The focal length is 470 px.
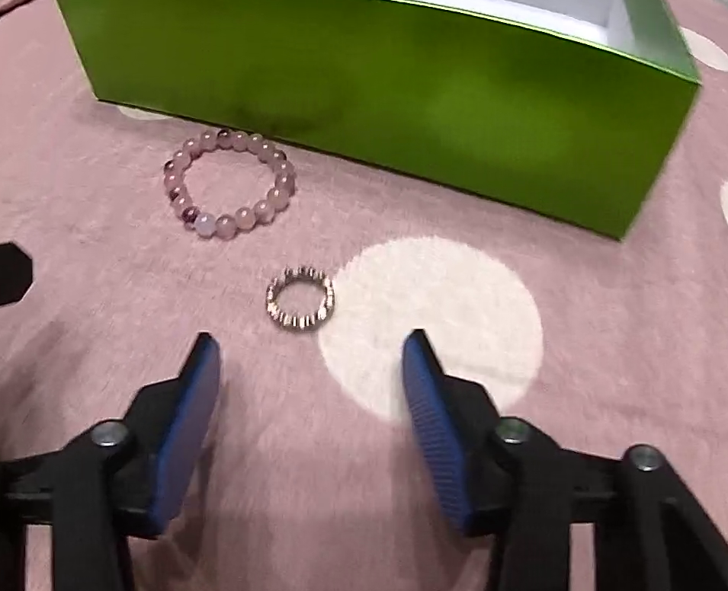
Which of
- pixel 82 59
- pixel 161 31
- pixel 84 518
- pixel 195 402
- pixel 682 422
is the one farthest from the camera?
pixel 82 59

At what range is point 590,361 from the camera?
141 mm

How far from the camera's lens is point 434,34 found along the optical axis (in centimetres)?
12.6

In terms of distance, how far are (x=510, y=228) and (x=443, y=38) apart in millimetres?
75

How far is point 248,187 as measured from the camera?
0.592 feet

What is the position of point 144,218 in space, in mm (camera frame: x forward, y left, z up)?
(171, 87, 29)

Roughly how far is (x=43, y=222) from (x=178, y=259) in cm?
7.5

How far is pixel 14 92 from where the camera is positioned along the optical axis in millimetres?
231

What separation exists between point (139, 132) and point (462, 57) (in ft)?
0.521

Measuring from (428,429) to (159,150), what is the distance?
170 mm

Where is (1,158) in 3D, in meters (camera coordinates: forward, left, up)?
(0.194, 0.200, 0.069)

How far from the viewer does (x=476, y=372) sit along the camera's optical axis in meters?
0.140

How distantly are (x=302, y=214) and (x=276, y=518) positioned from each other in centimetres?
10.8

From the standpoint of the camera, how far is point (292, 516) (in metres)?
0.117

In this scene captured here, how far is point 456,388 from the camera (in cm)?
10.0

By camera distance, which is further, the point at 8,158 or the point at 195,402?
the point at 8,158

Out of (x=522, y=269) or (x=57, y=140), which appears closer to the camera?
(x=522, y=269)

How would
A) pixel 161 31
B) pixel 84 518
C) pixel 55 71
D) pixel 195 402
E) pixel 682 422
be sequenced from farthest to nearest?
pixel 55 71 > pixel 161 31 > pixel 682 422 > pixel 195 402 > pixel 84 518

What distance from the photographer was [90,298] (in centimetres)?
15.1

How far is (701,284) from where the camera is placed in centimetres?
15.5

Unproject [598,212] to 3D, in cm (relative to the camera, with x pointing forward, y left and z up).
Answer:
(15.9, -8.9, 2.8)

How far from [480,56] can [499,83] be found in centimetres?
1.1

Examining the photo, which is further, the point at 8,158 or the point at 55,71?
the point at 55,71
